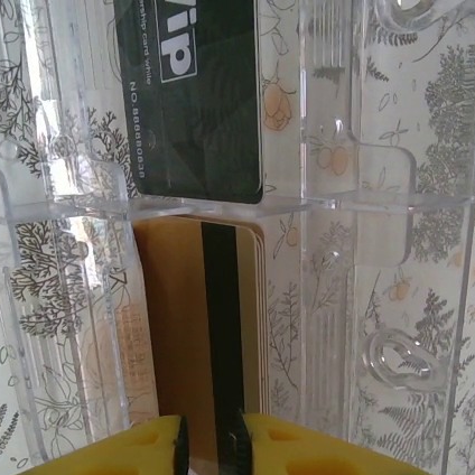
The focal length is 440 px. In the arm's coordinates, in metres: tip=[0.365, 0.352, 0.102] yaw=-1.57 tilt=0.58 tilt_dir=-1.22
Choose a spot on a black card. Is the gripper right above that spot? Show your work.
Black card: at (188, 50)
Spot straight below the gripper: (90, 317)
Error right in the picture ≈ 0.012 m
Error up in the picture ≈ 0.083 m
Picture right, in the arm's axes = (cos(yaw), sin(yaw)) = (cos(-1.57), sin(-1.57)) = (0.001, -1.000)
Picture up, in the arm's axes = (-sin(yaw), cos(yaw)) = (1.000, 0.001)
Move = error right × picture right + error up × picture up = 0.012 × (0.001, -1.000) + 0.083 × (1.000, 0.001) = (0.083, -0.012) m
Target = tip + move = (0.365, 0.352) + (0.083, -0.012) = (0.448, 0.340) m
Length of the move = √(0.083² + (-0.012)²) = 0.084 m
Lined up (within 0.02 m)? 0.084 ≥ 0.02, so no
